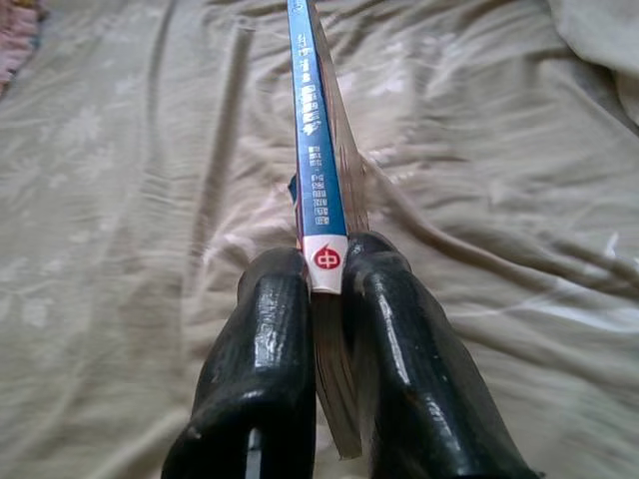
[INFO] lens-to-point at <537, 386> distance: 9 inches
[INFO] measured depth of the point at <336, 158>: 4 inches
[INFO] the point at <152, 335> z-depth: 12 inches
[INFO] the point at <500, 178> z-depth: 12 inches
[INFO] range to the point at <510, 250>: 11 inches
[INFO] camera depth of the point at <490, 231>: 11 inches
